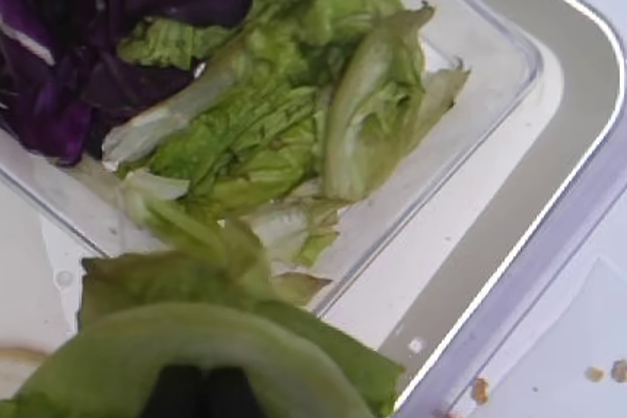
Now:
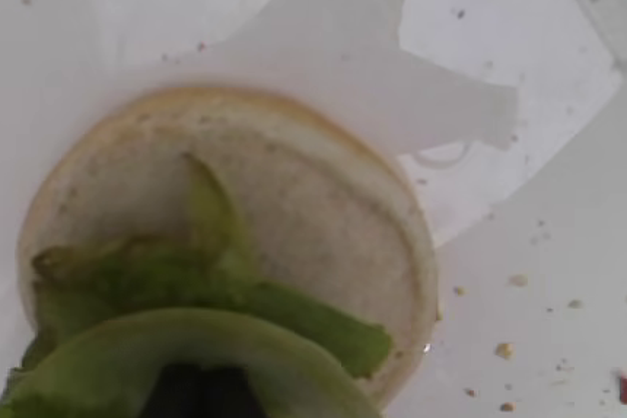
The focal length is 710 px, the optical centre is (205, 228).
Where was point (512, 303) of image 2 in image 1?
out of view
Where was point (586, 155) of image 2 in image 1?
hidden
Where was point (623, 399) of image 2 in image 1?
out of view
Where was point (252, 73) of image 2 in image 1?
[0, 338]
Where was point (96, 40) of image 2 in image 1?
out of view
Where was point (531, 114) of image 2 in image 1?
hidden
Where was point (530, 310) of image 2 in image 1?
out of view
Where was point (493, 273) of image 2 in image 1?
out of view
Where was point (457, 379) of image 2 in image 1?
out of view
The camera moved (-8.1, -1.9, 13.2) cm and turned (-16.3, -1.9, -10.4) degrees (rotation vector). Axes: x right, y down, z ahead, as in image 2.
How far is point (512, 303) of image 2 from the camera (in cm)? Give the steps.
In image 1: out of view, so can't triangulate
Estimated depth ≈ 16.6 cm
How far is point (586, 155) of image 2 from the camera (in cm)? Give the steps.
In image 1: hidden, so can't triangulate
Estimated depth ≈ 15.0 cm
